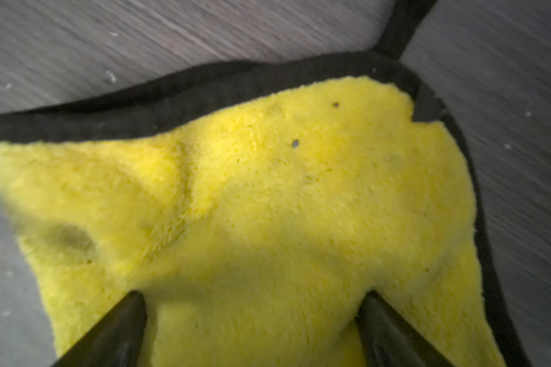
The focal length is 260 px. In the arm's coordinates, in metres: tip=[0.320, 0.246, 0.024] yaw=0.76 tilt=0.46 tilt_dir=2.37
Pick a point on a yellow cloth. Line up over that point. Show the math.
Yellow cloth: pixel (261, 195)
Where the gripper would land: (271, 304)
Offset right in the picture ≈ -0.005 m
Offset up in the picture ≈ 0.039 m
Picture right, in the arm's axes = (cos(yaw), sin(yaw)) = (cos(0.76), sin(0.76)) = (0.725, 0.689)
Picture up, in the arm's axes = (-sin(yaw), cos(yaw)) = (-0.689, 0.725)
Move = offset right × picture right + offset up × picture up = -0.005 × (0.725, 0.689) + 0.039 × (-0.689, 0.725) = (-0.030, 0.025) m
New position = tip + move = (0.320, 0.246) + (-0.030, 0.025) = (0.290, 0.271) m
Length of the move = √((-0.030)² + 0.025²) = 0.039 m
Lined up already (within 0.02 m)? 0.039 ≥ 0.02, so no
